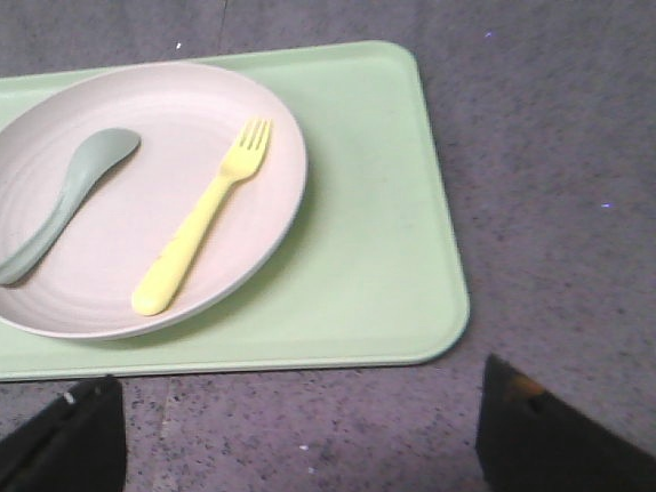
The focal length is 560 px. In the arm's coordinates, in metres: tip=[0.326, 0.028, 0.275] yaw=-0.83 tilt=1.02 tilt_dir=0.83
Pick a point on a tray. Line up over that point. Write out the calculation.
Tray: pixel (362, 284)
Going straight down, the gripper lands: below the picture
Offset right in the picture ≈ 0.014 m
Offset up in the picture ≈ 0.136 m
Picture right, in the arm's axes = (cos(yaw), sin(yaw)) = (cos(-0.83), sin(-0.83)) = (0.675, -0.738)
Picture up, in the arm's axes = (-sin(yaw), cos(yaw)) = (0.738, 0.675)
Move = offset right * picture right + offset up * picture up = 0.014 * (0.675, -0.738) + 0.136 * (0.738, 0.675) = (0.110, 0.081) m
Goal = tip + move = (0.326, 0.028) + (0.110, 0.081) = (0.436, 0.109) m
Distance to move = sqrt(0.110^2 + 0.081^2) = 0.137 m
Lined up before the move (within 0.02 m)? 0.137 >= 0.02, so no
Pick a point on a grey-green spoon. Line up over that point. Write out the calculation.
Grey-green spoon: pixel (105, 147)
Going straight down, the gripper lands: below the picture
Offset right in the picture ≈ -0.149 m
Offset up in the picture ≈ 0.252 m
Picture right, in the arm's axes = (cos(yaw), sin(yaw)) = (cos(-0.83), sin(-0.83)) = (0.675, -0.738)
Picture up, in the arm's axes = (-sin(yaw), cos(yaw)) = (0.738, 0.675)
Move = offset right * picture right + offset up * picture up = -0.149 * (0.675, -0.738) + 0.252 * (0.738, 0.675) = (0.085, 0.280) m
Goal = tip + move = (0.326, 0.028) + (0.085, 0.280) = (0.411, 0.308) m
Distance to move = sqrt(0.085^2 + 0.280^2) = 0.293 m
Lined up before the move (within 0.02 m)? 0.293 >= 0.02, so no
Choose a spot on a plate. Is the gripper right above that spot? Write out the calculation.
Plate: pixel (188, 109)
Going straight down, the gripper lands: below the picture
Offset right in the picture ≈ -0.098 m
Offset up in the picture ≈ 0.299 m
Picture right, in the arm's axes = (cos(yaw), sin(yaw)) = (cos(-0.83), sin(-0.83)) = (0.675, -0.738)
Picture up, in the arm's axes = (-sin(yaw), cos(yaw)) = (0.738, 0.675)
Move = offset right * picture right + offset up * picture up = -0.098 * (0.675, -0.738) + 0.299 * (0.738, 0.675) = (0.155, 0.274) m
Goal = tip + move = (0.326, 0.028) + (0.155, 0.274) = (0.481, 0.302) m
Distance to move = sqrt(0.155^2 + 0.274^2) = 0.315 m
Lined up (within 0.02 m)? 0.315 >= 0.02, so no
